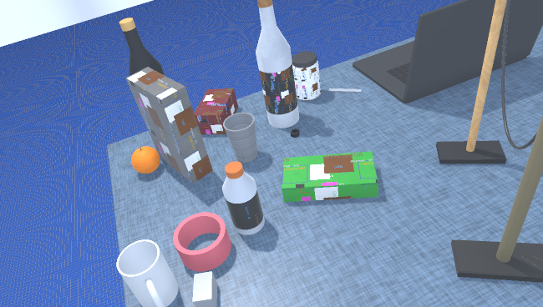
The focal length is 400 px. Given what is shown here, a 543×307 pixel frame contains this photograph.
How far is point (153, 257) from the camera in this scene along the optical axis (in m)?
0.652

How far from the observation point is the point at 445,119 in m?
0.901

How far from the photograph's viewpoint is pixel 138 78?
0.811 meters

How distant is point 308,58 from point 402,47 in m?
0.336

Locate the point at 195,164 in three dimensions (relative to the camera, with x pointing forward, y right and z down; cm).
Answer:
(84.4, -16.3, 2.4)

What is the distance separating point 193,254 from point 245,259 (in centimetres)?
9.3

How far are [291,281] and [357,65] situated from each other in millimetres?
684

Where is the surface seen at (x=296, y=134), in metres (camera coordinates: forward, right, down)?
(0.930, 0.058, -0.043)

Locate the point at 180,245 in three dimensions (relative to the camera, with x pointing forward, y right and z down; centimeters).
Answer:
(67.3, -15.6, 15.7)

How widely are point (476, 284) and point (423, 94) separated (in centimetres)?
49.9

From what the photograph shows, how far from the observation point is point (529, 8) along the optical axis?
913mm

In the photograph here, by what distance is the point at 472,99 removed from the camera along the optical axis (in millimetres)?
941

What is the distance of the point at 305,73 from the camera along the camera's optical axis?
98.9 centimetres

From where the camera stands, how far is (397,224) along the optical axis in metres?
0.701

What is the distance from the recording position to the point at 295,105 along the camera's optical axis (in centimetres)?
95.0

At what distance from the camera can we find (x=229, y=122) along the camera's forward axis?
0.872 metres
